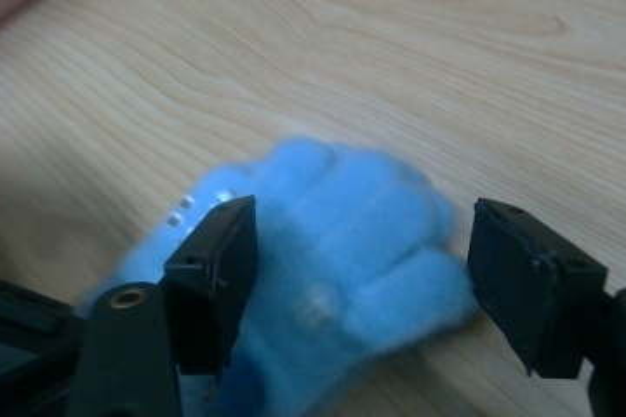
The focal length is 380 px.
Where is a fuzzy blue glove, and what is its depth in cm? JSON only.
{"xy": [360, 289], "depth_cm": 10.2}
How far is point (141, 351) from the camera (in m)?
0.055
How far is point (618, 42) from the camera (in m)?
0.139
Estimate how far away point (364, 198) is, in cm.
11.3
